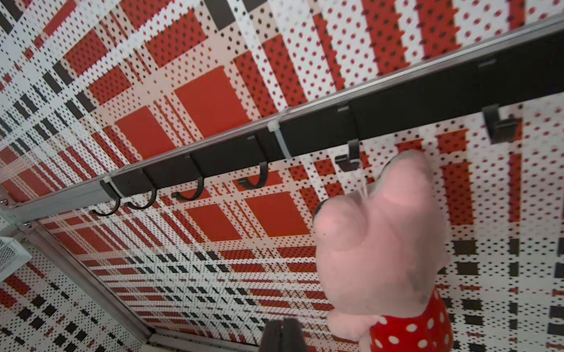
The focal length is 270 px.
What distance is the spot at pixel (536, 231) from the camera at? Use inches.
Looks like 9.5 inches.
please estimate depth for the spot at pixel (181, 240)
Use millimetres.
Roughly 464 millimetres.
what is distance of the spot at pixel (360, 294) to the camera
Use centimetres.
20.0 centimetres from the camera.
